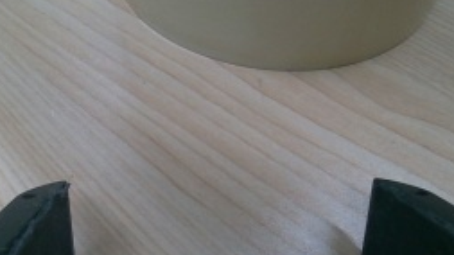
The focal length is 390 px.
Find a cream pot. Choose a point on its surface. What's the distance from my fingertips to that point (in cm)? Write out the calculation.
Where the fingertips would meet: at (214, 204), depth ≈ 11.2 cm
Cream pot: at (289, 8), depth ≈ 11.4 cm
Ahead = object depth − fingertip depth = 11.4 − 11.2 = 0.2 cm
Right of the fingertips ≈ 2.2 cm
Down from the fingertips ≈ -5.7 cm
Total distance = √(ahead² + right² + down²) = √(0.2² + 2.2² + (-5.7)²) = 6.1 cm
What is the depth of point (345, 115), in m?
0.126
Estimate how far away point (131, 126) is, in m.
0.124
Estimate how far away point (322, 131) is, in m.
0.123
